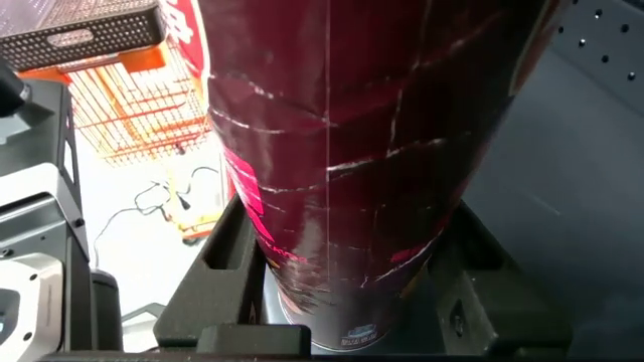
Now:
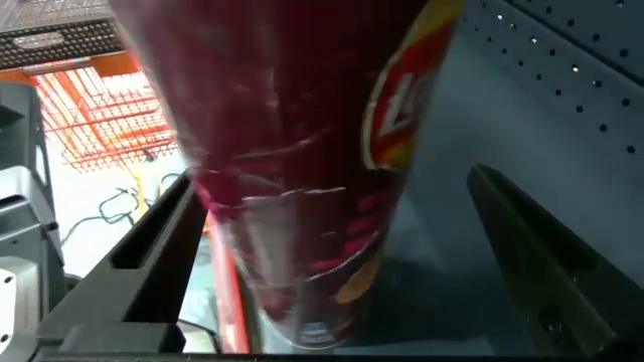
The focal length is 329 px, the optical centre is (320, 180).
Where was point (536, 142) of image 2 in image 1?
[601, 138]
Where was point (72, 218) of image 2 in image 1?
[108, 210]
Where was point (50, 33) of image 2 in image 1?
[82, 31]
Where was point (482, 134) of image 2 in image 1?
[533, 129]
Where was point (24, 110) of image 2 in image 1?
[55, 107]
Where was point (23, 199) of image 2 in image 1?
[50, 196]
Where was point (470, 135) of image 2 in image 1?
[518, 130]
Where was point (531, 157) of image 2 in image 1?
[595, 156]
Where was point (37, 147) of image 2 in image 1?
[66, 143]
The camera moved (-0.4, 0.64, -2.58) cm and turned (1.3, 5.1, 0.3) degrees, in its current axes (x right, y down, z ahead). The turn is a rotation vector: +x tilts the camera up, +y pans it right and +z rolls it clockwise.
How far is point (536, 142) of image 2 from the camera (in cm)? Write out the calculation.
In image 1: (601, 138)
Lens distortion: small
Without the rotation = (601, 138) rotated by (-1.3, -5.1, -0.3) degrees = (553, 147)
Disparity in x = 553 − 536 = 17 px
Pixels from centre = 553 − 320 = 233 px
Depth = (focal length × move right − pixels from centre × move ahead) ÷ disparity = (329 × (-0.4) − 233 × (-2.58)) ÷ 17 = (-131.6 − (-601.14)) ÷ 17 = 469.54 ÷ 17 = 27.6 cm
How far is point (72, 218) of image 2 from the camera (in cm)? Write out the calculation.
In image 1: (108, 210)
Lens distortion: small
Without the rotation = (108, 210) rotated by (-1.3, -5.1, -0.3) degrees = (63, 221)
Disparity in x = 63 − 72 = -9 px, too small to triangulate
Depth ≈ 126.2 cm
